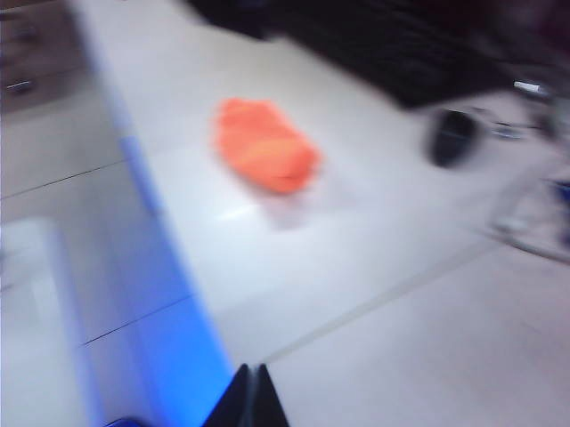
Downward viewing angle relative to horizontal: 55°
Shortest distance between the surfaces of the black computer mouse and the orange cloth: 16.3cm
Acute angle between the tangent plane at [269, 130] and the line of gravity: 73°
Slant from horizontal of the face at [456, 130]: 8°
